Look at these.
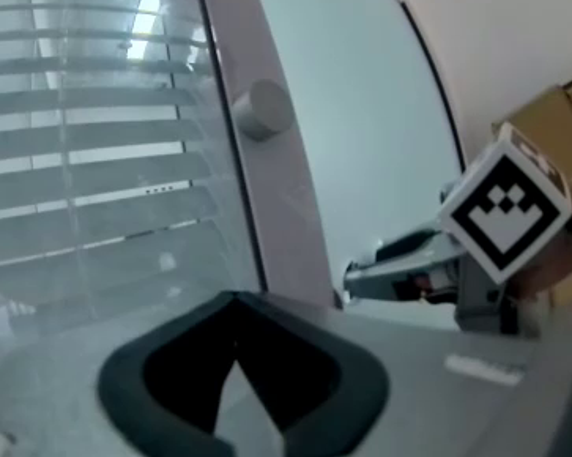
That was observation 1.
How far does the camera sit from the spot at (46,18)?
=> 5.4 centimeters
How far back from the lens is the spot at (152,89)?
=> 9.7 centimeters
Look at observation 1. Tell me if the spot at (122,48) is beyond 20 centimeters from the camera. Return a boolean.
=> false
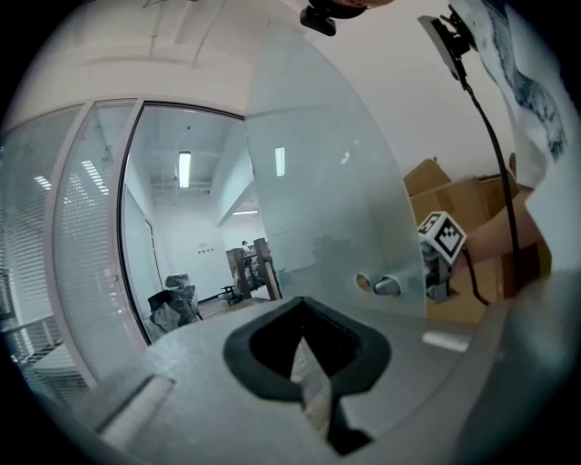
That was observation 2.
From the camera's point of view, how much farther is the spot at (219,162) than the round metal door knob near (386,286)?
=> 247.3 centimeters
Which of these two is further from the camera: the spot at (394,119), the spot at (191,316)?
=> the spot at (191,316)
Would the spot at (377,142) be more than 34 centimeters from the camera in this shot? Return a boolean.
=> false
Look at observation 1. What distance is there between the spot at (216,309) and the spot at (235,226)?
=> 4.4 centimeters
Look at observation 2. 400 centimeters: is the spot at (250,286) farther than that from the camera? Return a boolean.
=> false
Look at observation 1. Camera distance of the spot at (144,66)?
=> 9.3 centimeters
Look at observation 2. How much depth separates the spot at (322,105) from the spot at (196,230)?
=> 303.1 centimeters
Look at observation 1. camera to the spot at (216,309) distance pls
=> 9.4 centimeters
